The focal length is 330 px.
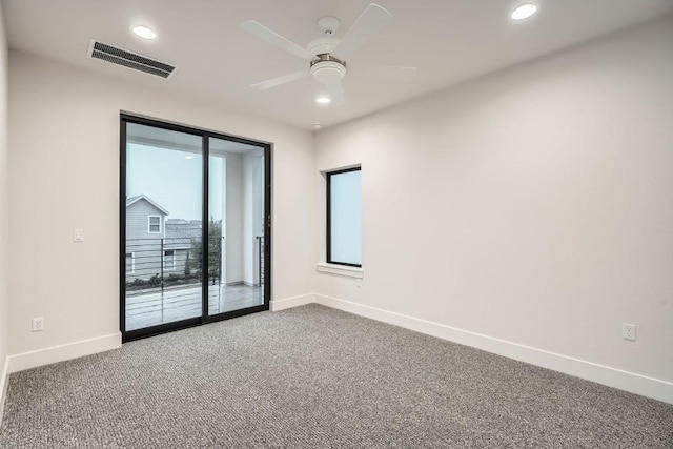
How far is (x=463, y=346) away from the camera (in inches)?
130

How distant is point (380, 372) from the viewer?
270 cm

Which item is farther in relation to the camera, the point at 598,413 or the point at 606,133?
the point at 606,133

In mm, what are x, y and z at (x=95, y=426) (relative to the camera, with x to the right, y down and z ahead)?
(-1427, 1194, 1971)

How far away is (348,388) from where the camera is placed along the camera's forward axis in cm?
244

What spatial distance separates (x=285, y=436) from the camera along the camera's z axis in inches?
74.2

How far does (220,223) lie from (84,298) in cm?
174

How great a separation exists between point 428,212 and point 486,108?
118 centimetres

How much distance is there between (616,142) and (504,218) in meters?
0.98

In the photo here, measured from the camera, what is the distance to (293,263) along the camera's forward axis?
4828 millimetres

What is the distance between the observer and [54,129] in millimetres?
2904

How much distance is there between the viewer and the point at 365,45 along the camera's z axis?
262cm

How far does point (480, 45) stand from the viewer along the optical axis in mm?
2643

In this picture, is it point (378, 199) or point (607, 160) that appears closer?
point (607, 160)

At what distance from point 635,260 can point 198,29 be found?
11.8 feet

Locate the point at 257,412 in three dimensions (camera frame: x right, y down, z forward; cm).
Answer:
(-51, 120, 212)

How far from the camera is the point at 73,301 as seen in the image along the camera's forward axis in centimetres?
300

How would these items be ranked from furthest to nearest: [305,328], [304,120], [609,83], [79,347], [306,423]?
[304,120], [305,328], [79,347], [609,83], [306,423]

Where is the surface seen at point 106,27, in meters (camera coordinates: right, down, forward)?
(-1.66, -1.42, 2.41)

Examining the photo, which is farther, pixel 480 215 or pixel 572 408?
pixel 480 215

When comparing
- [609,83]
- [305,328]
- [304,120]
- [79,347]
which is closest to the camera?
[609,83]

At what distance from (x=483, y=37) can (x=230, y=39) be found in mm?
1921

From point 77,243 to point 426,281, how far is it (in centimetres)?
345
